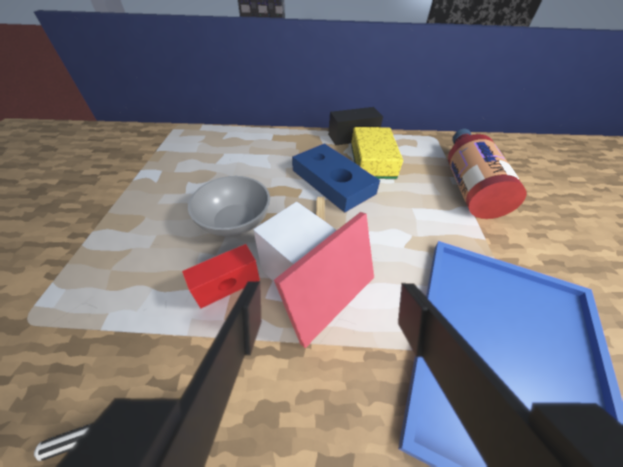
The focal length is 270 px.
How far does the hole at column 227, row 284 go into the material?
0.013 meters
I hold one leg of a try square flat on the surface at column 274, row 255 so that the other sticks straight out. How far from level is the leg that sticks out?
0 deg
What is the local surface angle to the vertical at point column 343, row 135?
0 deg
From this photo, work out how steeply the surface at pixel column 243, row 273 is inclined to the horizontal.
90 deg
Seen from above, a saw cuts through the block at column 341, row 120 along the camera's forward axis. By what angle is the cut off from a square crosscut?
17 deg
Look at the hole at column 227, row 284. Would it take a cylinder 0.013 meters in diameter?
yes
